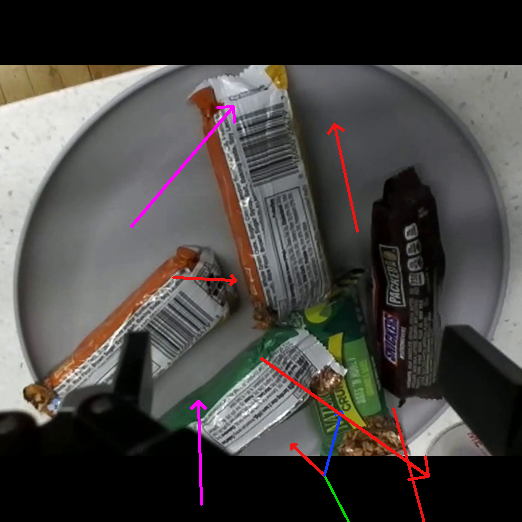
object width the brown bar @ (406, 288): 3.2 cm
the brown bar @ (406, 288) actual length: 12.4 cm
